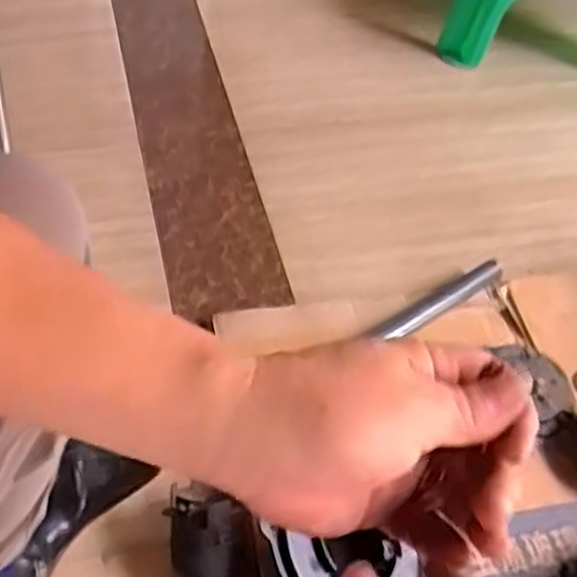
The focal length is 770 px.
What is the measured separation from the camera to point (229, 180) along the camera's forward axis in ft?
3.549

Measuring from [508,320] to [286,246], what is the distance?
0.290 m

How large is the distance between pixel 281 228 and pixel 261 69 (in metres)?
0.344

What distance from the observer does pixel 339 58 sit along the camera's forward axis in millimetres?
1321

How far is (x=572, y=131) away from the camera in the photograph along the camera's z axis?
4.182 feet

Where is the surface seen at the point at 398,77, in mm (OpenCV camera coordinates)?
(182, -356, 1293)

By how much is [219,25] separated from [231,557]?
94.0 cm

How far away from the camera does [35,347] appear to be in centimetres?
30.4

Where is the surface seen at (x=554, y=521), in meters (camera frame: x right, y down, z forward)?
(0.252, 0.221, 0.837)

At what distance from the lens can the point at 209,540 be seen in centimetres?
69.7

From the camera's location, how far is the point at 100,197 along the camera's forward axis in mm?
1028

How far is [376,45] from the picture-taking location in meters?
1.355

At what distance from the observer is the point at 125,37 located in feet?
4.364

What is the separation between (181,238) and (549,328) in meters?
0.465

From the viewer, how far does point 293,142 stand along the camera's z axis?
1.171 meters

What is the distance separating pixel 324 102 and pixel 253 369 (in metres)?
0.998

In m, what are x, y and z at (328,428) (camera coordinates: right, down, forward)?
(0.013, 0.050, 0.295)

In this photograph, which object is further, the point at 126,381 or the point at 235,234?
the point at 235,234

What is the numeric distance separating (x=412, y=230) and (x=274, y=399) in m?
0.819

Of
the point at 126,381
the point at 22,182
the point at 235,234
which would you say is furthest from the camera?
the point at 235,234

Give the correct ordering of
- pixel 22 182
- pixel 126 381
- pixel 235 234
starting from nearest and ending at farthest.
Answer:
pixel 126 381 → pixel 22 182 → pixel 235 234

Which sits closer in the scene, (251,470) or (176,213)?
(251,470)
